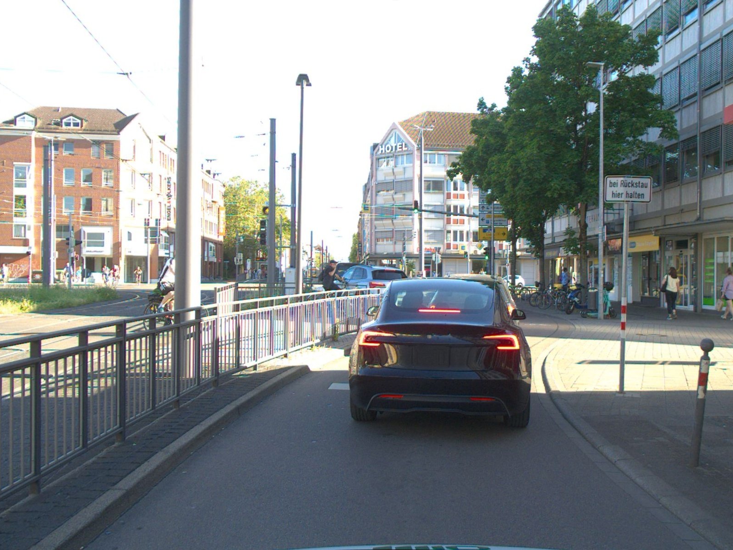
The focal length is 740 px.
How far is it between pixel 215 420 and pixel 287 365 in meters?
3.85

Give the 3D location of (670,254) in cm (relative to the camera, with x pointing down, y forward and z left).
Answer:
(-85, 3212, -1338)

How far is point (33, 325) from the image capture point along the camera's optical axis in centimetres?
1857

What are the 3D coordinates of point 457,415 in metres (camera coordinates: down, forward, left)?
(1.40, 7.67, -0.95)

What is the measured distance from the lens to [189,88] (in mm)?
9714

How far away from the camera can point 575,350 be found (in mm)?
14372

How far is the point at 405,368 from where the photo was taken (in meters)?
6.84

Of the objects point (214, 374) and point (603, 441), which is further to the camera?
point (214, 374)

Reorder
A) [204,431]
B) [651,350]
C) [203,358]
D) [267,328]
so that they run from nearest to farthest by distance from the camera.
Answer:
1. [204,431]
2. [203,358]
3. [267,328]
4. [651,350]

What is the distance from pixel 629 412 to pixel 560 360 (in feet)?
16.2

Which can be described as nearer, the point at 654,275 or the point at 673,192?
the point at 673,192

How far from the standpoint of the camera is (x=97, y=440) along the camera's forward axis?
18.1 ft

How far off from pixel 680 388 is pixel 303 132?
7.27 meters

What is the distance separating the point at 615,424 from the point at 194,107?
6379 millimetres

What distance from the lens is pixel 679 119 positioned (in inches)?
1224

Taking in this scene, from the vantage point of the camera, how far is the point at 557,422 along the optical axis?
768 centimetres

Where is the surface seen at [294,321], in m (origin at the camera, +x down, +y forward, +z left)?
(0.71, 11.95, 1.16)

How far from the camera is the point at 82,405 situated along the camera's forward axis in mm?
5241

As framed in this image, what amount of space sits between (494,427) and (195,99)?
18.6 ft

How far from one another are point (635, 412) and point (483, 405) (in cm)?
222

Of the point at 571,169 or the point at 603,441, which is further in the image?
the point at 571,169

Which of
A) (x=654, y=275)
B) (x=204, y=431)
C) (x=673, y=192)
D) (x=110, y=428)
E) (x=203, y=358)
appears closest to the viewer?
(x=110, y=428)

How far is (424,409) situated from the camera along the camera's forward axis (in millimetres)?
6811
